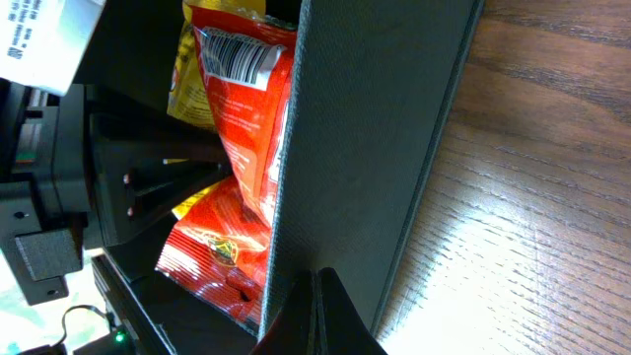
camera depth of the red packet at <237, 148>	0.135 meters
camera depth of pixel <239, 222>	0.161 meters
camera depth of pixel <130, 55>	0.206 meters
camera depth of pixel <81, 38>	0.109 meters
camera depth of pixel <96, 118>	0.138 meters
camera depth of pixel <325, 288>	0.077 meters
